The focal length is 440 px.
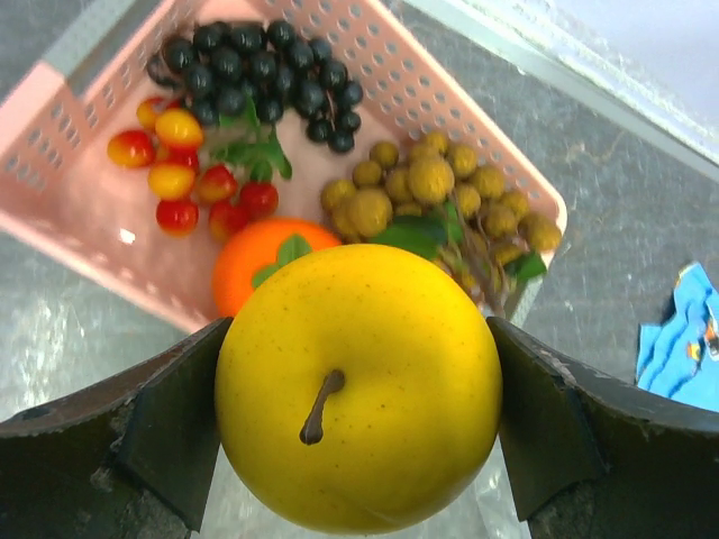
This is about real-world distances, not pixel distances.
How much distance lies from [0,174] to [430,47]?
0.317 m

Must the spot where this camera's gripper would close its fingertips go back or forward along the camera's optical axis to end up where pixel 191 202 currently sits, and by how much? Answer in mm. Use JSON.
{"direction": "forward", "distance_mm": 109}

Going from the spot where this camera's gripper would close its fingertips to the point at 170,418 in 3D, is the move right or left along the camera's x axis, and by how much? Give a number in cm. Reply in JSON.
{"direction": "left", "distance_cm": 4.0}

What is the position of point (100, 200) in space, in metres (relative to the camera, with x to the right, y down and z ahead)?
(-0.156, -0.040, 0.255)

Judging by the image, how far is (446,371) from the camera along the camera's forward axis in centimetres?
9.8

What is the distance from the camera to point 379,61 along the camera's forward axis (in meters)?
0.284

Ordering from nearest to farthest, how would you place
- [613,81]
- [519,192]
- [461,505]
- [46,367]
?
[46,367] < [519,192] < [461,505] < [613,81]

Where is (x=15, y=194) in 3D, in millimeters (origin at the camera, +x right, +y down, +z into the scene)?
(-160, -34, 197)

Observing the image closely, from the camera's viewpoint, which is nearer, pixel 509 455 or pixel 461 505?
pixel 509 455

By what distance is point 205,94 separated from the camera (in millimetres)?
248

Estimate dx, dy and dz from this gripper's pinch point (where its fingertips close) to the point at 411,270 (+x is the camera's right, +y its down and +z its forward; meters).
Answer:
(0.014, -0.019, -0.040)

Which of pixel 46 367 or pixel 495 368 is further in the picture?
pixel 46 367

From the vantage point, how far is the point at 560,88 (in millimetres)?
442

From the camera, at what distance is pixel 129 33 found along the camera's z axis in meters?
0.218

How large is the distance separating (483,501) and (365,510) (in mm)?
364

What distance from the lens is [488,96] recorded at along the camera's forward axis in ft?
1.307

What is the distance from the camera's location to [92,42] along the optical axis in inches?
7.41

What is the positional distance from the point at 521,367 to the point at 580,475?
0.033 meters

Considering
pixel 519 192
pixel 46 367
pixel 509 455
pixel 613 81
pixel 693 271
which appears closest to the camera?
pixel 509 455

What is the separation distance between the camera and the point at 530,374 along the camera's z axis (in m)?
0.104

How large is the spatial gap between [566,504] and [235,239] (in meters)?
0.212

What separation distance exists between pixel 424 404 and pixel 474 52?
380mm

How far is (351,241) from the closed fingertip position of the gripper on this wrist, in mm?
133

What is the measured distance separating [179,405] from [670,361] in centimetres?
59.2

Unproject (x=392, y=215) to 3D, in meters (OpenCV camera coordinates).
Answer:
(0.016, -0.032, 0.262)

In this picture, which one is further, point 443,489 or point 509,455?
point 509,455

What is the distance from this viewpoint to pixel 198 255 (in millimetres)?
280
